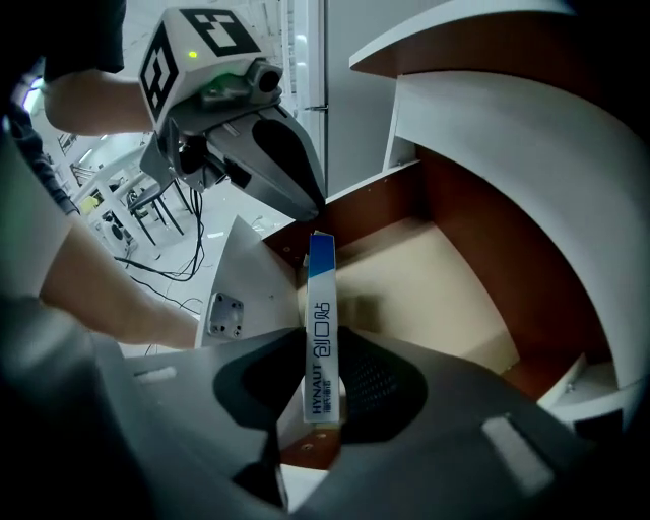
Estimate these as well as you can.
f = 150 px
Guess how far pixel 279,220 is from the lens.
Around 107.5 centimeters.
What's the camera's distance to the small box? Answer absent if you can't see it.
Around 11.3 centimeters.
